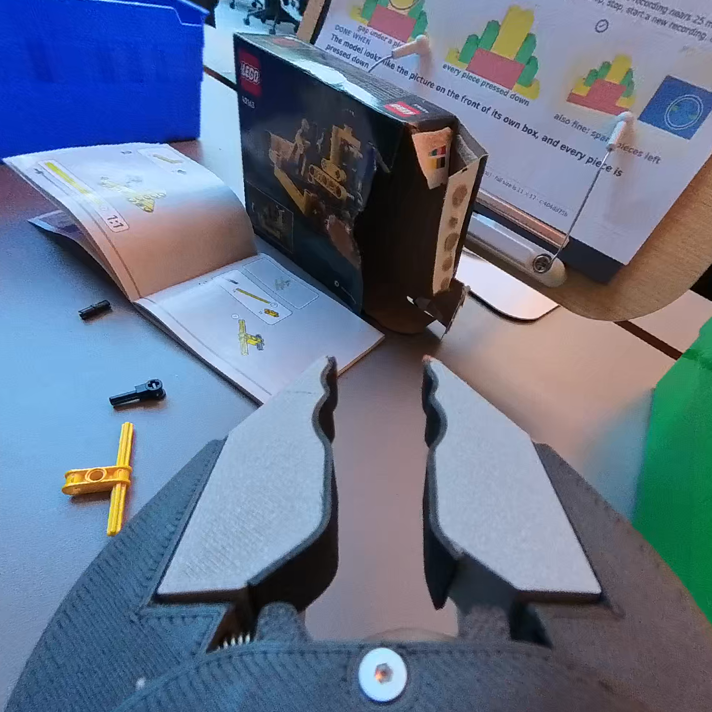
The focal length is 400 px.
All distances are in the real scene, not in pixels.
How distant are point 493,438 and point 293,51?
10.58 inches

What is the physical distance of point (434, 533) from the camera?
0.069 metres

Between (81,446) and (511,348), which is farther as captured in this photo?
(511,348)

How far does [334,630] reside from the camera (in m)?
0.145

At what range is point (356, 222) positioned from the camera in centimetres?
25.5

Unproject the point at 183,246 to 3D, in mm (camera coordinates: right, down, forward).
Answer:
(-109, -68, 276)

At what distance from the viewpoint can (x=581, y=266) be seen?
0.252 metres

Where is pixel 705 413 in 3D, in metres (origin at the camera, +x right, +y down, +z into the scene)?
(0.181, 0.030, 0.193)

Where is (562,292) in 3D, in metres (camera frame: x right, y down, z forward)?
(0.137, -0.040, 0.262)

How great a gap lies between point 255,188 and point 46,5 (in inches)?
6.72

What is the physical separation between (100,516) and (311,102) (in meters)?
0.236

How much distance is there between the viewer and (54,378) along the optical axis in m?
0.209

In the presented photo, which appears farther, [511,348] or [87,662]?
[511,348]

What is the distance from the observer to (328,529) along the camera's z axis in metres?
0.072

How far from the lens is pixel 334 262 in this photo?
0.954 ft

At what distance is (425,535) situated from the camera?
0.252ft

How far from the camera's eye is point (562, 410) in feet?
0.859

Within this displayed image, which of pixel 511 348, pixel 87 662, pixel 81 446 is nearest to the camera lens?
pixel 87 662

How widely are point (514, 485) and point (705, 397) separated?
20.1 cm

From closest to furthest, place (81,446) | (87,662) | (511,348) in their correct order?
(87,662) → (81,446) → (511,348)

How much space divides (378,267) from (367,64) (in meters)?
0.166

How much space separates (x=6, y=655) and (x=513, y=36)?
0.393 metres
